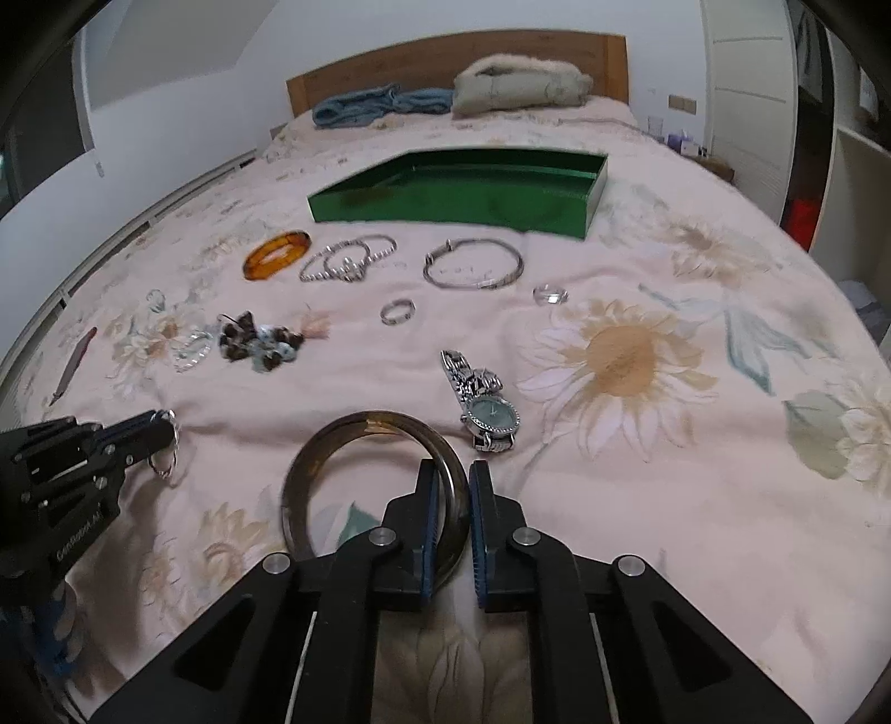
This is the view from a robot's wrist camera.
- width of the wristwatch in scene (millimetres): 20
